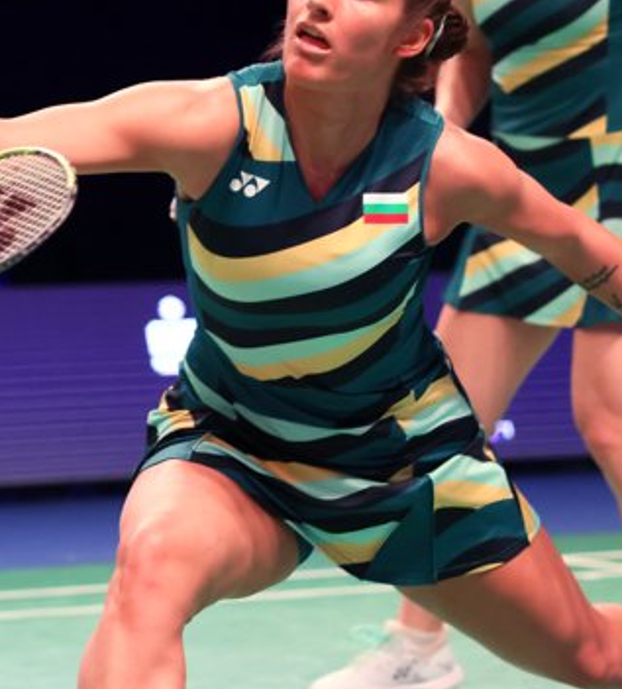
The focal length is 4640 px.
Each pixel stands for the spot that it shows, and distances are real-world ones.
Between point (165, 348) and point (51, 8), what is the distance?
261 inches

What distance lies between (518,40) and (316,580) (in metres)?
3.97

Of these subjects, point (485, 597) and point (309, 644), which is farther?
point (309, 644)

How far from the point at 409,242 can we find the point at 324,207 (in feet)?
0.46

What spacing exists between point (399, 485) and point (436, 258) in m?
17.1

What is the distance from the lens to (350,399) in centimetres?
658

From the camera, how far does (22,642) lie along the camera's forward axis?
1148 cm

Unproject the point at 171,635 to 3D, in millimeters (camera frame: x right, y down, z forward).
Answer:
(-181, 376, 6011)

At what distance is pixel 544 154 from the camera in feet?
30.9

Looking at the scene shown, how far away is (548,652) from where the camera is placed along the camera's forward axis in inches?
266

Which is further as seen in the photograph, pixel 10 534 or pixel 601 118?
pixel 10 534

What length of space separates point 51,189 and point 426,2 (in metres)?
1.01

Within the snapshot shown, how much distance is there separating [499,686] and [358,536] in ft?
11.5

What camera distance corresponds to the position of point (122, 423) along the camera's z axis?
16455mm

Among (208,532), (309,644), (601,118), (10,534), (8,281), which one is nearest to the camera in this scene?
(208,532)

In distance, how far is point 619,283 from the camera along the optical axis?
6.74 meters

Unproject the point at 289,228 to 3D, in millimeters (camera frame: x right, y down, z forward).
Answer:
(-30, -160, 6417)

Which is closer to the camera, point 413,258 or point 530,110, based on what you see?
point 413,258

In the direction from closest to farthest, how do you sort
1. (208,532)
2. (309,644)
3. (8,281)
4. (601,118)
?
(208,532)
(601,118)
(309,644)
(8,281)

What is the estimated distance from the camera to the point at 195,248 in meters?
6.51

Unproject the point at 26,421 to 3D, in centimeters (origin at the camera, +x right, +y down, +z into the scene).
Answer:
(-100, 27, 1638)

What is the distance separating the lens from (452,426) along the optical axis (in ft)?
22.2

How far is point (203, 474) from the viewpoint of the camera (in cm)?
645
